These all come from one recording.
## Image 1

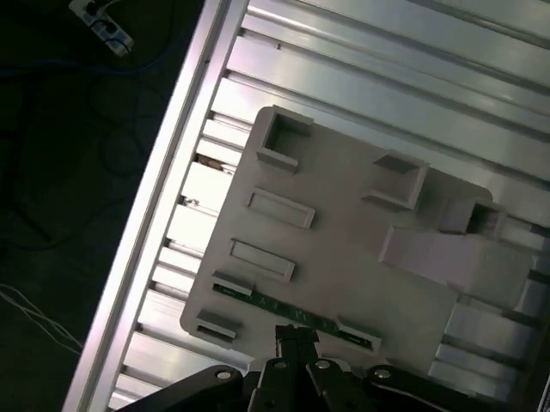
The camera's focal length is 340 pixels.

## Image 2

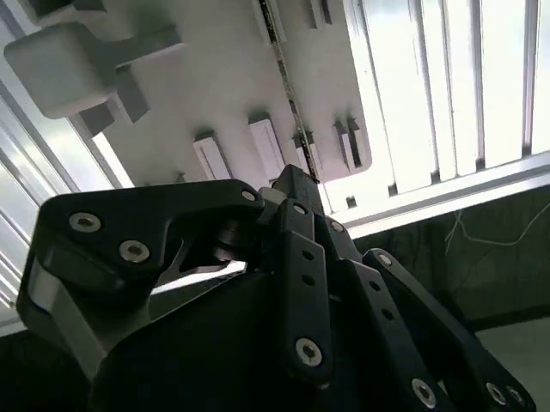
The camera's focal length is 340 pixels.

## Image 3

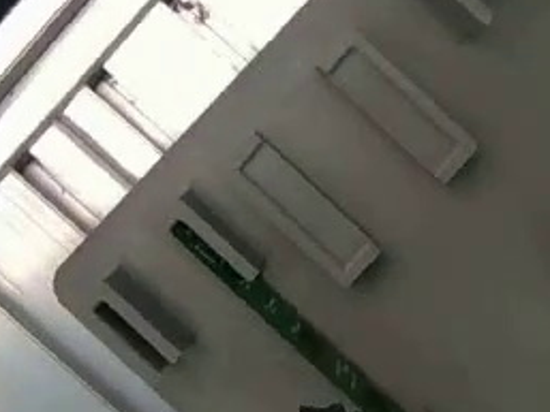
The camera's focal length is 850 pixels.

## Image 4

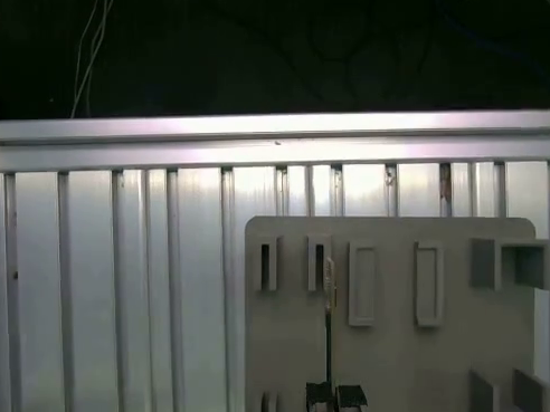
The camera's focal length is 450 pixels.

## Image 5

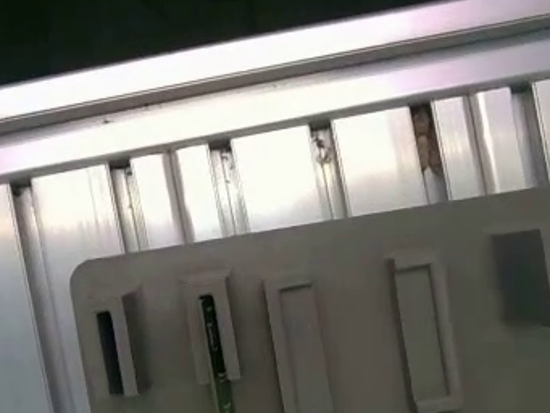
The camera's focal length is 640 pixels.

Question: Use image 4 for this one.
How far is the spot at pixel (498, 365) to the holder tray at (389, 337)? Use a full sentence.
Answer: The vector from the spot at pixel (498, 365) to the holder tray at (389, 337) has a length of 0.081 meters.

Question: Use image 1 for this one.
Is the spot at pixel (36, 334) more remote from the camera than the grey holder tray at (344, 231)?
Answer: Yes.

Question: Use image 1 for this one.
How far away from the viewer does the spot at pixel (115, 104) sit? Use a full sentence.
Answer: In camera coordinates, the spot at pixel (115, 104) has a depth of 1.124 meters.

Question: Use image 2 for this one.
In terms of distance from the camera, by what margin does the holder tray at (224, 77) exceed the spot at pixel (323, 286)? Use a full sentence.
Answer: The range offset of the holder tray at (224, 77) beyond the spot at pixel (323, 286) is 0.172 meters.

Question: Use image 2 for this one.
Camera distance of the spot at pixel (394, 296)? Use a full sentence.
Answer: The distance between the lens and the spot at pixel (394, 296) is 0.111 meters.

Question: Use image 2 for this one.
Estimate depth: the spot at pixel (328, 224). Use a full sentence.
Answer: The distance between the lens and the spot at pixel (328, 224) is 0.130 meters.

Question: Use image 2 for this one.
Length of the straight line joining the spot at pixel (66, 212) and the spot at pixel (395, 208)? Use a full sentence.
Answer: The spot at pixel (66, 212) and the spot at pixel (395, 208) sit about 0.303 meters from each other.

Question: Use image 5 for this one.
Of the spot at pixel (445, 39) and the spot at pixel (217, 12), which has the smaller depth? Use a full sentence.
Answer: Comparing how far the spot at pixel (445, 39) and the spot at pixel (217, 12) are from the camera, the nearer is the spot at pixel (445, 39).

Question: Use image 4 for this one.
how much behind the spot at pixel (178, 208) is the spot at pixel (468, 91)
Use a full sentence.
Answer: Relative to the spot at pixel (178, 208), the spot at pixel (468, 91) is further back by 0.816 meters.

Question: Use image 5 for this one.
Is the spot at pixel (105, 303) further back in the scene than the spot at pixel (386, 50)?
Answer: No.

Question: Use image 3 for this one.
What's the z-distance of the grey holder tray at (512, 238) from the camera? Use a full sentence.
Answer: Measured from the camera, the grey holder tray at (512, 238) is 0.291 meters away.

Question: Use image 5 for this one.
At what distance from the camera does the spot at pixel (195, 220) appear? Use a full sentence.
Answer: Along the camera's viewing axis, the spot at pixel (195, 220) is 0.250 meters out.

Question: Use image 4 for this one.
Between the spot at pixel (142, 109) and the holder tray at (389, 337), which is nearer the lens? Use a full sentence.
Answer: Between the holder tray at (389, 337) and the spot at pixel (142, 109), the one that comes first in depth is the holder tray at (389, 337).

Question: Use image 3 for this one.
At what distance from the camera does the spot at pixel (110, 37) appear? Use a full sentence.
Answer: The distance from the camera to the spot at pixel (110, 37) comes out to 0.297 meters.

